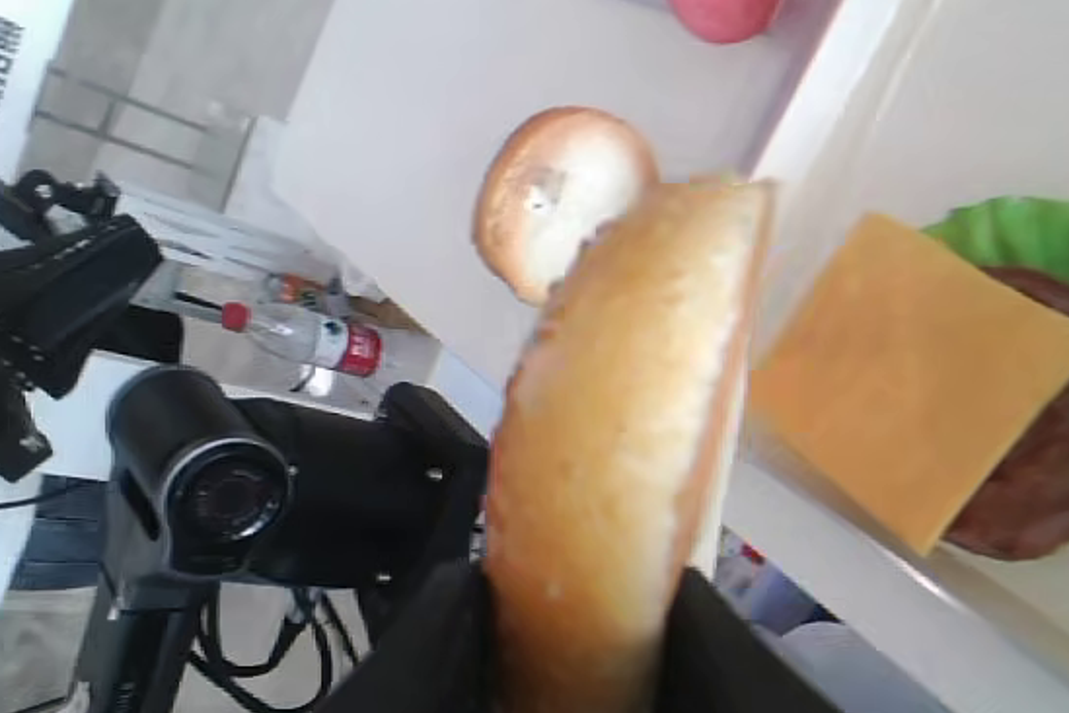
(1) Do you know how wide the bottle @ x=289, y=332 is? I need it in inches.
Solution: 2.5 inches
(2) How much jaw opening does the cheese slice require? I need it in inches.
Solution: 3.4 inches
(3) what length is the bottle @ x=289, y=332
I need it in inches.
Solution: 8.5 inches
(4) Could you work out the distance between the cheese slice @ x=912, y=367 and the bottle @ x=289, y=332? I need it in inches.
Solution: 38.2 inches
